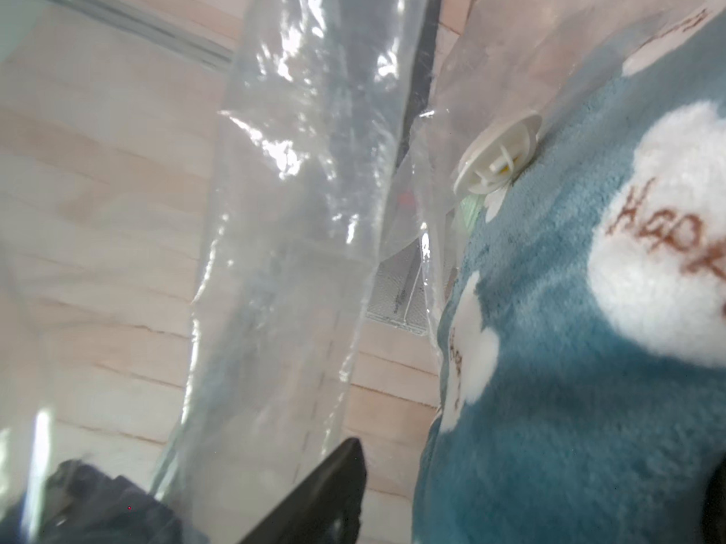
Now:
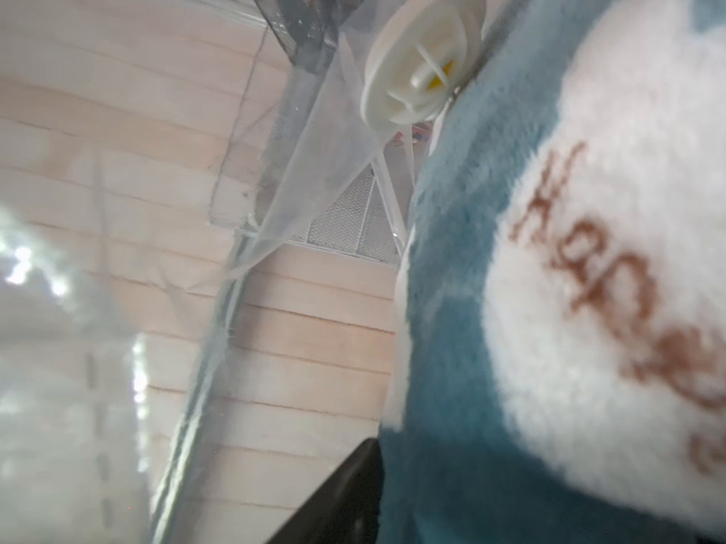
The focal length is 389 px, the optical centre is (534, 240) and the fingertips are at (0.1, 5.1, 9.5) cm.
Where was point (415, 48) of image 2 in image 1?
[499, 147]
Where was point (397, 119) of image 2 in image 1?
[473, 189]
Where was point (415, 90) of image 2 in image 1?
[492, 172]
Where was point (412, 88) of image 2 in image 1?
[490, 171]
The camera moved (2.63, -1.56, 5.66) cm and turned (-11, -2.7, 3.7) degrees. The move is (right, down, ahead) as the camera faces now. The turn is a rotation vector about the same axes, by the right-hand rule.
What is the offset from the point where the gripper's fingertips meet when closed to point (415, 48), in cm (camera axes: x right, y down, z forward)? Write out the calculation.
Match in image 1: (499, 147)
Lens distortion: small
With the camera's turn undone = (499, 147) rotated by (11, 2.7, -3.7) degrees = (507, 66)
Parallax in x = 507 - 415 = 92 px
Pixels from centre = 507 - 534 = -27 px
Depth = (focal length * move right - pixels from centre * move ahead) / parallax = (389 * 2.63 - (-27) * 5.66) / 92 = (1023.07 - (-152.82)) / 92 = 1175.89 / 92 = 12.8 cm
Right of the camera ~ -3.9 cm
Down from the camera ~ -5.8 cm
Offset = (right, down, depth) - fingertips = (-3.9, -5.8, 12.8) - (0.1, 5.1, 9.5) = (-4.0, -10.9, 3.3) cm
If I closed now, would that point be between the fingertips? no
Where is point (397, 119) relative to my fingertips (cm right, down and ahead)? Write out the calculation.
Match in image 1: (473, 189)
Lens distortion: small
With the camera's turn undone = (473, 189) rotated by (11, 2.7, -3.7) degrees = (484, 114)
Parallax in x = 484 - 397 = 87 px
Pixels from centre = 484 - 534 = -50 px
Depth = (focal length * move right - pixels from centre * move ahead) / parallax = (389 * 2.63 - (-50) * 5.66) / 87 = (1023.07 - (-283)) / 87 = 1306.07 / 87 = 15.0 cm
Right of the camera ~ -5.2 cm
Down from the camera ~ -4.3 cm
Offset = (right, down, depth) - fingertips = (-5.2, -4.3, 15.0) - (0.1, 5.1, 9.5) = (-5.3, -9.4, 5.5) cm
If I closed now, would that point be between the fingertips? no
